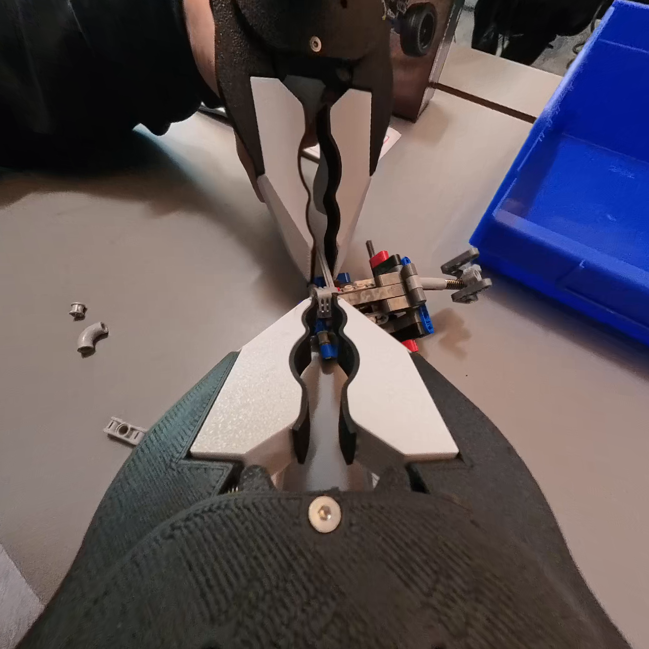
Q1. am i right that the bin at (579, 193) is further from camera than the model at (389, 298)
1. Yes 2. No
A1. 1. Yes

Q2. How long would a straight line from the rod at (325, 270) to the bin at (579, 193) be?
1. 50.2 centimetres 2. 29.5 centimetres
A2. 2. 29.5 centimetres

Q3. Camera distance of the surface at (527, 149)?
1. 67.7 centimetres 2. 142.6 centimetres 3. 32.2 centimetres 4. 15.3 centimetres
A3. 4. 15.3 centimetres

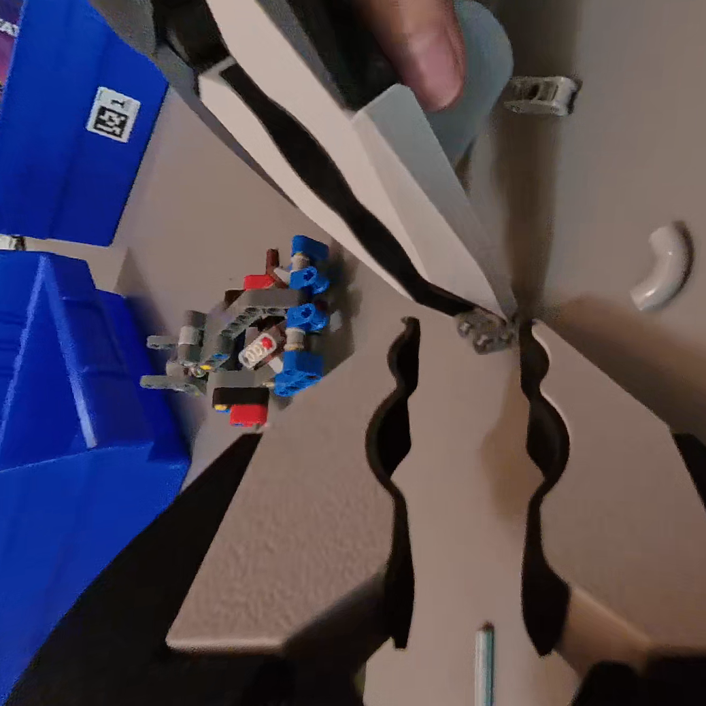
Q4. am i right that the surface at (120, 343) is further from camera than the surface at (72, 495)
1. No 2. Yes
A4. 2. Yes

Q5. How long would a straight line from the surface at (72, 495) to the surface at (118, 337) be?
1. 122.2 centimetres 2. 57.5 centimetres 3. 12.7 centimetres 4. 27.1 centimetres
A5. 3. 12.7 centimetres

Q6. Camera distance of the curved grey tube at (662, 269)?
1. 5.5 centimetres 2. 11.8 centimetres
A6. 2. 11.8 centimetres

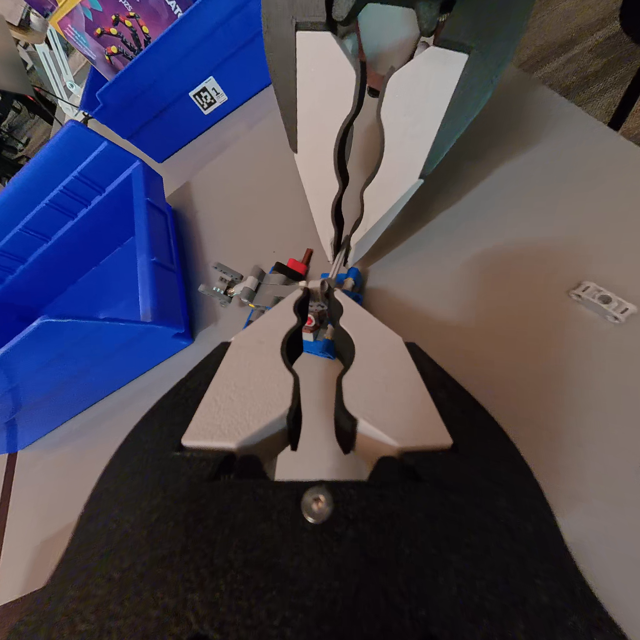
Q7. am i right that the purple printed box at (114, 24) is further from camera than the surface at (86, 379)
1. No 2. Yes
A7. 2. Yes

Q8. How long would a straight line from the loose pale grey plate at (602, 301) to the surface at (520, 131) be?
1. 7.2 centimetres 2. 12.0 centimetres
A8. 2. 12.0 centimetres

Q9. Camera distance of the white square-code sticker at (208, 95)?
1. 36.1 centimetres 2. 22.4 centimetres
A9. 1. 36.1 centimetres

